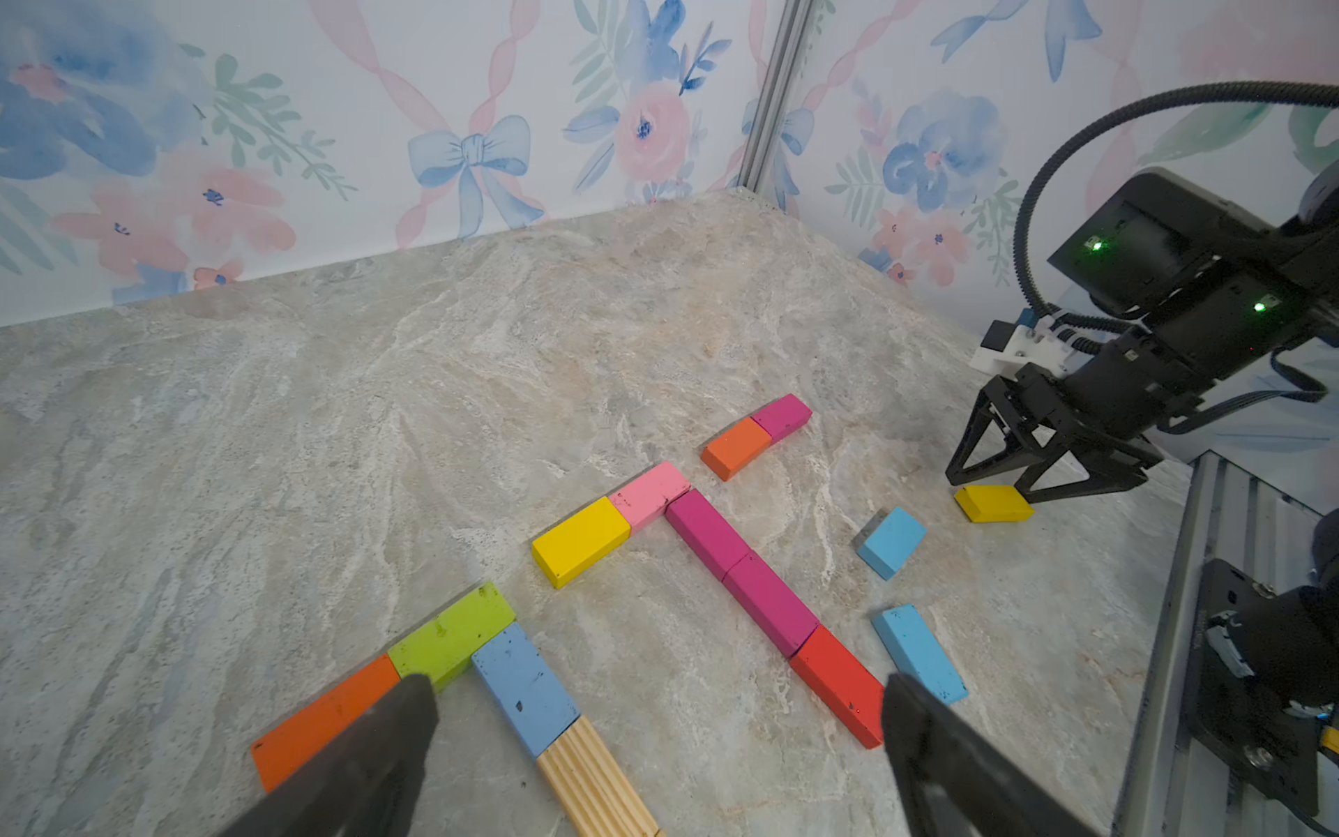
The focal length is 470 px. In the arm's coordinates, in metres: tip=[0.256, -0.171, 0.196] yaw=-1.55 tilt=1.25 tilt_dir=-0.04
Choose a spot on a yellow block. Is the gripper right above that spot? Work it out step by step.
Yellow block: pixel (588, 536)
Spot straight below the gripper: (597, 820)
Offset right in the picture ≈ -0.019 m
Offset up in the picture ≈ 0.139 m
Picture right, in the arm's axes = (cos(yaw), sin(yaw)) = (cos(-1.55), sin(-1.55)) = (0.021, -1.000)
Picture up, in the arm's axes = (-sin(yaw), cos(yaw)) = (1.000, 0.021)
Move = offset right × picture right + offset up × picture up = -0.019 × (0.021, -1.000) + 0.139 × (1.000, 0.021) = (0.139, 0.022) m
Goal = tip + move = (0.256, -0.171) + (0.139, 0.022) = (0.395, -0.149) m
Distance to move = √(0.139² + 0.022²) = 0.141 m
Lined up (within 0.02 m)? 0.141 ≥ 0.02, so no
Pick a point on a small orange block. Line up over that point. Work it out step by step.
Small orange block: pixel (746, 440)
Spot straight below the gripper: (597, 820)
Offset right in the picture ≈ 0.105 m
Offset up in the picture ≈ 0.240 m
Picture right, in the arm's axes = (cos(yaw), sin(yaw)) = (cos(-1.55), sin(-1.55)) = (0.021, -1.000)
Picture up, in the arm's axes = (-sin(yaw), cos(yaw)) = (1.000, 0.021)
Move = offset right × picture right + offset up × picture up = 0.105 × (0.021, -1.000) + 0.240 × (1.000, 0.021) = (0.242, -0.100) m
Goal = tip + move = (0.256, -0.171) + (0.242, -0.100) = (0.498, -0.271) m
Distance to move = √(0.242² + (-0.100)²) = 0.262 m
Already lined up (within 0.02 m)? 0.262 ≥ 0.02, so no
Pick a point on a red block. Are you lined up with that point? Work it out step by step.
Red block: pixel (825, 664)
Spot straight below the gripper: (597, 820)
Offset right in the picture ≈ 0.132 m
Offset up in the picture ≈ 0.071 m
Picture right, in the arm's axes = (cos(yaw), sin(yaw)) = (cos(-1.55), sin(-1.55)) = (0.021, -1.000)
Picture up, in the arm's axes = (-sin(yaw), cos(yaw)) = (1.000, 0.021)
Move = offset right × picture right + offset up × picture up = 0.132 × (0.021, -1.000) + 0.071 × (1.000, 0.021) = (0.074, -0.131) m
Goal = tip + move = (0.256, -0.171) + (0.074, -0.131) = (0.330, -0.302) m
Distance to move = √(0.074² + (-0.131)²) = 0.150 m
Lined up (within 0.02 m)? 0.150 ≥ 0.02, so no
